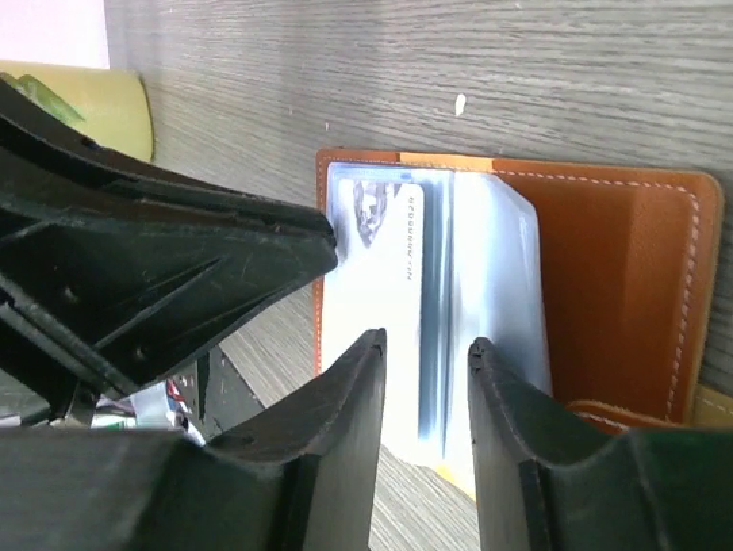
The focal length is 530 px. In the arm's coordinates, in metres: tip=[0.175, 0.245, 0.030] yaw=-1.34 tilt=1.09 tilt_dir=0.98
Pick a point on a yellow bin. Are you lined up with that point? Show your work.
Yellow bin: pixel (98, 102)
Going straight down, the gripper lands at: (448, 340)
Gap right in the picture ≈ -0.393 m
Gap up in the picture ≈ 0.111 m
Picture right, in the arm's axes = (cos(yaw), sin(yaw)) = (cos(-1.34), sin(-1.34)) = (0.229, -0.973)
Picture up, in the arm's axes = (-sin(yaw), cos(yaw)) = (0.973, 0.229)
Move = gap right × picture right + gap up × picture up = -0.393 × (0.229, -0.973) + 0.111 × (0.973, 0.229) = (0.018, 0.408) m
Target = tip + move = (0.175, 0.245) + (0.018, 0.408) = (0.193, 0.653) m
Distance to move = √(0.018² + 0.408²) = 0.408 m
Lined up (within 0.02 m)? 0.408 ≥ 0.02, so no
